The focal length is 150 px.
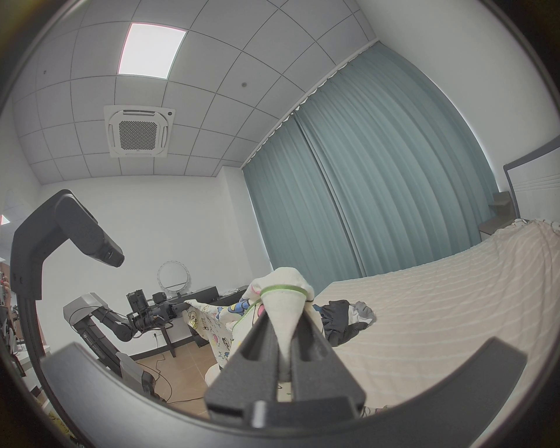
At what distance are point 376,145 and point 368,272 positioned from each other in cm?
144.5

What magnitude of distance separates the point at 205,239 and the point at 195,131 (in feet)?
5.87

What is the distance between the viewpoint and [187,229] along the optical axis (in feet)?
7.88

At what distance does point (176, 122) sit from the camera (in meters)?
1.56

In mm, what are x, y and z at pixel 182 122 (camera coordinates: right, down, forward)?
(-1330, -1389, 1603)

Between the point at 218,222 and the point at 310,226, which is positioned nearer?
the point at 310,226

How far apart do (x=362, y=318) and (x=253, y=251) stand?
87.28 inches

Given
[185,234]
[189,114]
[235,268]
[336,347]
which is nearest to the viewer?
[336,347]

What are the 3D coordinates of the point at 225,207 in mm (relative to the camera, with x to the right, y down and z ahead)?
(-1080, -328, 2888)

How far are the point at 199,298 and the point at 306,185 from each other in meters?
2.22

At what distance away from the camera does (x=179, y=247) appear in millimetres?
2205

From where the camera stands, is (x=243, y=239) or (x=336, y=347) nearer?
(x=336, y=347)

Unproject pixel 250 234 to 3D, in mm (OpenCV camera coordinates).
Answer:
(-545, 189, 2747)

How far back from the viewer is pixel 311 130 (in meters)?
1.90

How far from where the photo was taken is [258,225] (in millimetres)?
2942

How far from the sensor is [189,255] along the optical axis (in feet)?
7.45

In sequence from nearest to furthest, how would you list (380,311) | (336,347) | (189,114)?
(336,347) < (380,311) < (189,114)

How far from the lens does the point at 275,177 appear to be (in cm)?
249.6

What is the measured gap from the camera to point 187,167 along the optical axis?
8.217ft

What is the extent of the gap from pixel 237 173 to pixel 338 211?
88.78 inches

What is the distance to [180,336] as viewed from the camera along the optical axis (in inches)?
66.86

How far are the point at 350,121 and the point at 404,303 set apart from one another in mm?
1912

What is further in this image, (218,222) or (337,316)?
(218,222)
